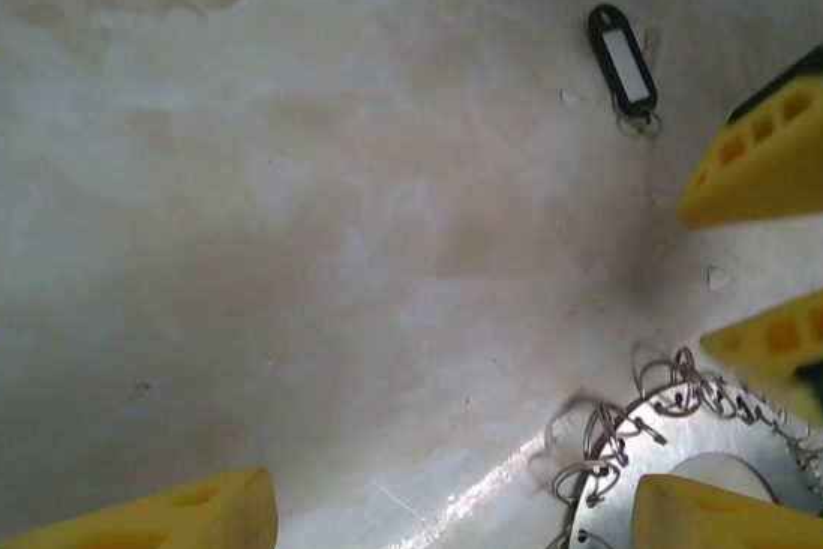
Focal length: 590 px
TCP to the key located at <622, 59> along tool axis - 19 centimetres
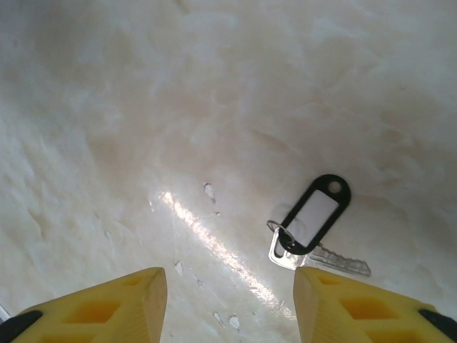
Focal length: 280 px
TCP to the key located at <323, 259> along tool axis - 5 centimetres
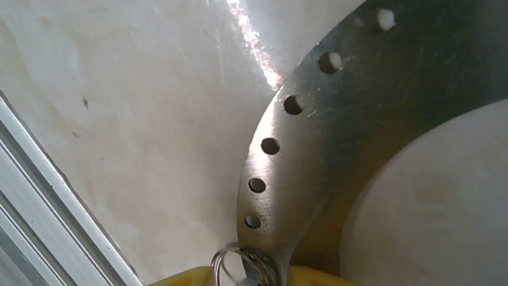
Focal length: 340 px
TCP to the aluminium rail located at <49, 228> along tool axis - 4 centimetres
